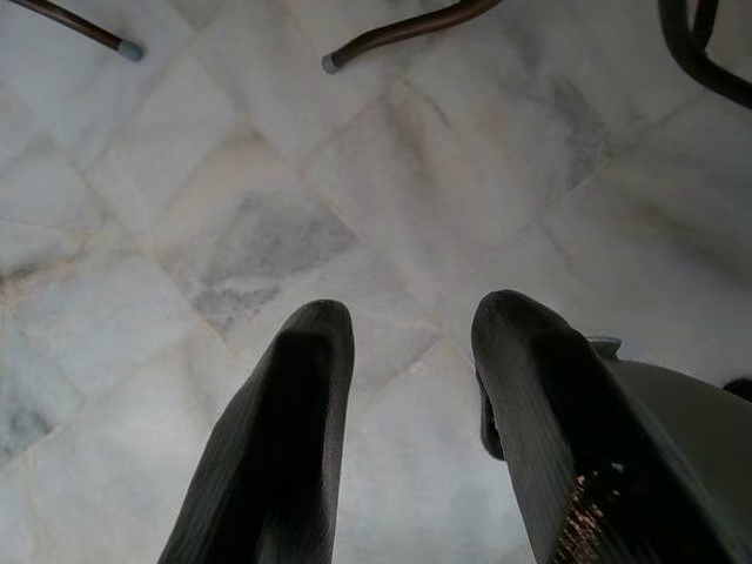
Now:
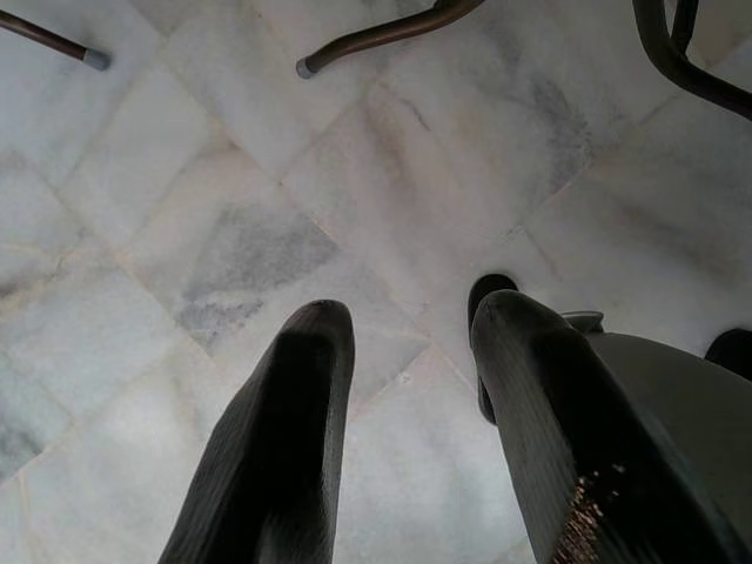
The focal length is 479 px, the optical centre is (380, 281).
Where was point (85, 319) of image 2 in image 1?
[103, 300]
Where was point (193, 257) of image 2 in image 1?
[212, 243]
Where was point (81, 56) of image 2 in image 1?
[116, 47]
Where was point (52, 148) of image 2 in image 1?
[82, 134]
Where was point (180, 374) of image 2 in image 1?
[193, 358]
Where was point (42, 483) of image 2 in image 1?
[50, 463]
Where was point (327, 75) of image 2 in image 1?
[351, 71]
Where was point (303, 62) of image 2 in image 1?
[329, 57]
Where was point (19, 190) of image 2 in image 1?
[47, 174]
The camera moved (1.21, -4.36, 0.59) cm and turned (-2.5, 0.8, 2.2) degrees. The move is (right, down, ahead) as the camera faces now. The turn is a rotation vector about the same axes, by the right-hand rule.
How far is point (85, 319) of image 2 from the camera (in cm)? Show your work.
In image 1: (103, 300)
Lens distortion: small
With the camera's turn undone = (103, 300) rotated by (2.5, -0.8, -2.2) degrees = (95, 290)
Disparity in y = 290 - 319 = -29 px
Pixels from centre = 290 - 281 = 9 px
Depth = (focal length × move down - pixels from centre × move ahead) / disparity = (479 × (-4.36) - 9 × 0.59) / (-29) = (-2088.44 - 5.31) / (-29) = -2093.75 / (-29) = 72.2 cm
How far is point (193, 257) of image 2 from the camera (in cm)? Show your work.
In image 1: (212, 243)
Lens distortion: small
With the camera's turn undone = (212, 243) rotated by (2.5, -0.8, -2.2) degrees = (202, 228)
Disparity in y = 228 - 257 = -29 px
Pixels from centre = 228 - 281 = -53 px
Depth = (focal length × move down - pixels from centre × move ahead) / disparity = (479 × (-4.36) - (-53) × 0.59) / (-29) = (-2088.44 - (-31.27)) / (-29) = -2057.17 / (-29) = 70.9 cm
